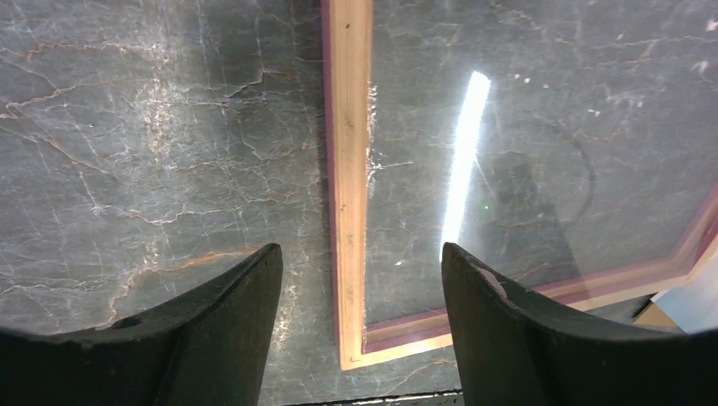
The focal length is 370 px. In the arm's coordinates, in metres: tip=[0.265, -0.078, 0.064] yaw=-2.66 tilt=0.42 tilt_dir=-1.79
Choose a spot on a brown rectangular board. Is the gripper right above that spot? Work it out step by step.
Brown rectangular board: at (382, 342)
Where the gripper would land: (339, 202)
Gap right in the picture ≈ 0.028 m
Gap up in the picture ≈ -0.128 m
Picture right, in the arm's axes = (cos(yaw), sin(yaw)) = (cos(-2.66), sin(-2.66)) = (-0.886, -0.463)
Picture up, in the arm's axes = (-sin(yaw), cos(yaw)) = (0.463, -0.886)
Move = gap right × picture right + gap up × picture up = 0.028 × (-0.886, -0.463) + (-0.128) × (0.463, -0.886) = (-0.084, 0.100) m
Target = tip + move = (0.265, -0.078) + (-0.084, 0.100) = (0.181, 0.022) m
Length of the move = √((-0.084)² + 0.100²) = 0.131 m
Lined up (within 0.02 m)? 0.131 ≥ 0.02, so no
